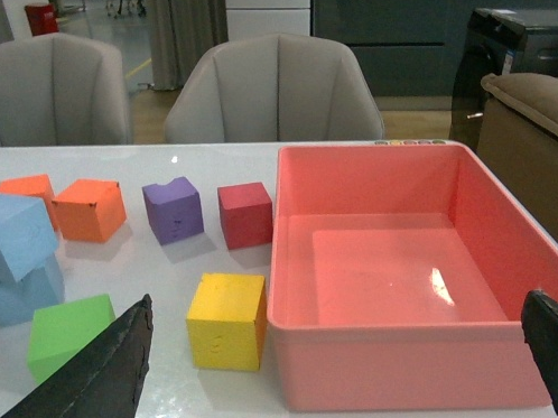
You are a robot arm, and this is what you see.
If a background remover erased everything farther away than the nearer of the pink cube near (x=245, y=203) and the yellow cube near (x=226, y=321), would the pink cube near (x=245, y=203) be erased? -> Yes
With the camera turning leftward, would whatever is at the centre of the current view leave the shot later or earlier than the pink bin near (x=408, y=257)? -> Later
Suppose a robot drags the purple cube near (x=174, y=209) a little to the left. Relative to the image, is that toward the centre or away from the centre? -> Away from the centre
Suppose a half-photo thumbnail must include the part of the pink bin near (x=408, y=257). Which half, left or right, should it show? -> Right
